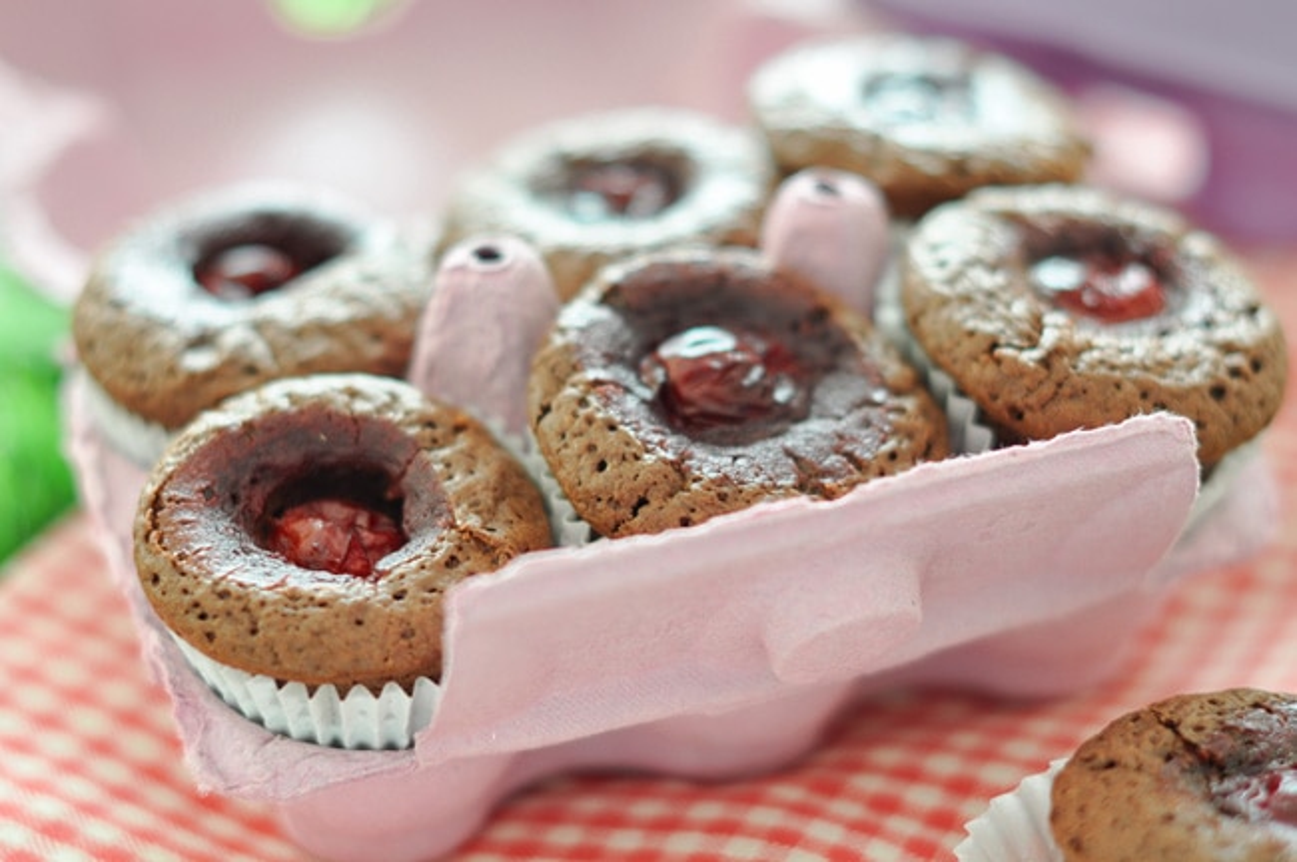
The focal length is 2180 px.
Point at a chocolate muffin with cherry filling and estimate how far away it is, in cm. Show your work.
Location: (328, 527)
Edges: (136, 563), (535, 491)
Size in pixels = √((535 - 136)² + (563 - 491)²) = 405 px
Physical size ≈ 4.9 cm
Depth = focal length × physical size / size in pixels = 2180 × 4.9 / 405 = 26.4 cm
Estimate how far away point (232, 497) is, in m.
0.266
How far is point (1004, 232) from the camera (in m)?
0.293
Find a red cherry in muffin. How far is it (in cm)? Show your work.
Location: (723, 378)
Edges: (641, 372), (805, 390)
Size in pixels = √((805 - 641)² + (390 - 372)²) = 165 px
Physical size ≈ 2.0 cm
Depth = focal length × physical size / size in pixels = 2180 × 2.0 / 165 = 26.4 cm
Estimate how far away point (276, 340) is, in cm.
29.4
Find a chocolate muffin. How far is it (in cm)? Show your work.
Location: (717, 392)
Edges: (533, 392), (928, 396)
Size in pixels = √((928 - 533)² + (396 - 392)²) = 395 px
Physical size ≈ 4.9 cm
Depth = focal length × physical size / size in pixels = 2180 × 4.9 / 395 = 27.0 cm
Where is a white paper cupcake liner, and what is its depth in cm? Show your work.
Location: (322, 707)
Edges: (180, 651), (426, 725)
Size in pixels = √((426 - 180)² + (725 - 651)²) = 257 px
Physical size ≈ 3.0 cm
Depth = focal length × physical size / size in pixels = 2180 × 3.0 / 257 = 25.4 cm
